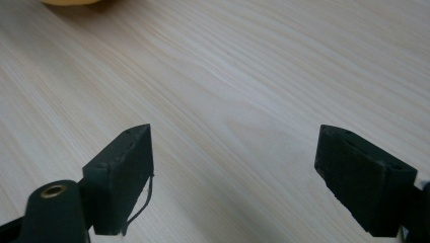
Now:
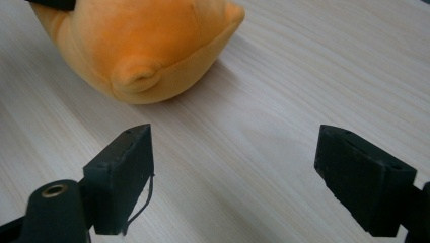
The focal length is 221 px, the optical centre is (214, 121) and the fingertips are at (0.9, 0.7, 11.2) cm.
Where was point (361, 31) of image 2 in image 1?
[347, 22]
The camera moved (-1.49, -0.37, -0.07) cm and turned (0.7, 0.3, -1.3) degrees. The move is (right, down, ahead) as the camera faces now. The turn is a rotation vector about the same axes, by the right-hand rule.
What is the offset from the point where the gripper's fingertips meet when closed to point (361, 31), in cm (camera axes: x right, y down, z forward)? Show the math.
Same point in image 1: (347, 22)
Lens distortion: small
Without the rotation = (347, 22) rotated by (-0.7, -0.3, 1.3) degrees = (347, 29)
Disparity in x = 347 - 361 = -14 px
Pixels from centre = 347 - 214 = 133 px
Depth = (focal length * move right - pixels from centre * move ahead) / disparity = (221 * (-1.49) - 133 * (-0.07)) / (-14) = (-329.29 - (-9.31)) / (-14) = -319.98 / (-14) = 22.9 cm
Right of the camera: about 15.4 cm
Down from the camera: about -9.4 cm
From the fingertips = (right, down, depth) - fingertips = (15.4, -9.4, 22.9) - (0.9, 0.7, 11.2) = (14.5, -10.1, 11.7) cm
Between the fingers? no
